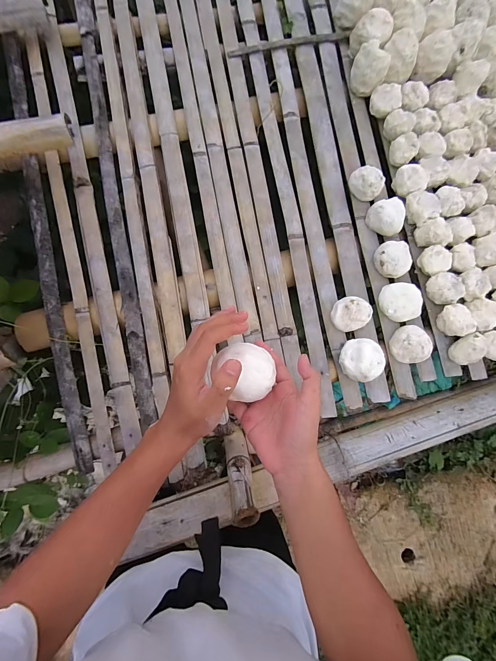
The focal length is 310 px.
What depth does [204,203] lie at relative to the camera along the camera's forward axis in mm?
707

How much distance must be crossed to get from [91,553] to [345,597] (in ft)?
0.84

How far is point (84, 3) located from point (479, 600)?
7.054 ft

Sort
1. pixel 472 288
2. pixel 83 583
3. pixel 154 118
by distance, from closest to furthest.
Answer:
1. pixel 83 583
2. pixel 472 288
3. pixel 154 118

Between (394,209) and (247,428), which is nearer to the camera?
(247,428)

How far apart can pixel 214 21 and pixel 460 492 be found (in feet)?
5.58

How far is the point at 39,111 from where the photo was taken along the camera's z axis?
70.7 centimetres

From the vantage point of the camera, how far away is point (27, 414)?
0.67 m

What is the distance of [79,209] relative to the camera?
686 mm

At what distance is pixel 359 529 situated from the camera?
1.13m

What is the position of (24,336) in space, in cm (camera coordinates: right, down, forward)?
(-47.6, 1.2, 65.2)

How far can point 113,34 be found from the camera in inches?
29.67

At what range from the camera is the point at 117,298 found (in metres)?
0.67

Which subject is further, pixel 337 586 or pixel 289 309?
pixel 289 309

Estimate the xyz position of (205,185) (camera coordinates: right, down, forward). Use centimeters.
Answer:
(-9.9, -33.9, 71.4)

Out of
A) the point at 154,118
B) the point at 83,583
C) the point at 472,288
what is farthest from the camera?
the point at 154,118

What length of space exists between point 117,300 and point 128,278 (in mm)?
54

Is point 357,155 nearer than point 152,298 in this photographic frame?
No

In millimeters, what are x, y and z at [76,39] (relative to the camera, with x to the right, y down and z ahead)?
(-419, -711, 749)

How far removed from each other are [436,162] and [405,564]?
1307mm

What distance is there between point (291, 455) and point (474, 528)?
1.27 metres

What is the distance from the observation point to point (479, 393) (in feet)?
2.21

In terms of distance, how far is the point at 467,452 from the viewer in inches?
46.36
